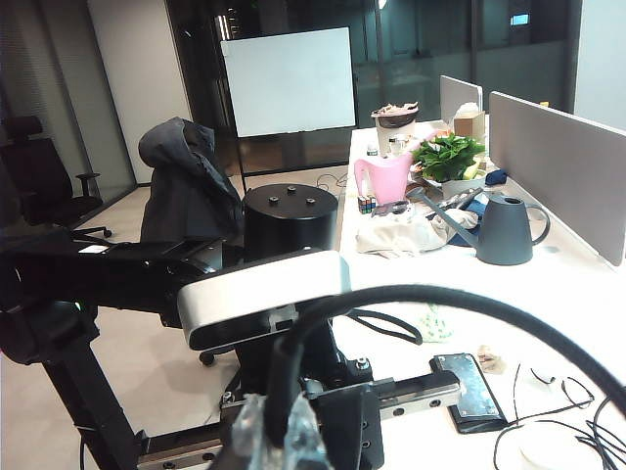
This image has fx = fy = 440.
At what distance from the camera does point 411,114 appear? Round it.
approximately 241 centimetres
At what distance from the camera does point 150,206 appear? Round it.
approximately 176 centimetres
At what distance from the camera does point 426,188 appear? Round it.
approximately 176 centimetres
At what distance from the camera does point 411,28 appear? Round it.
approximately 440 centimetres
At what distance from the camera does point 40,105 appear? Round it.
approximately 419 centimetres
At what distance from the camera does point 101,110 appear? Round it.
approximately 513 centimetres
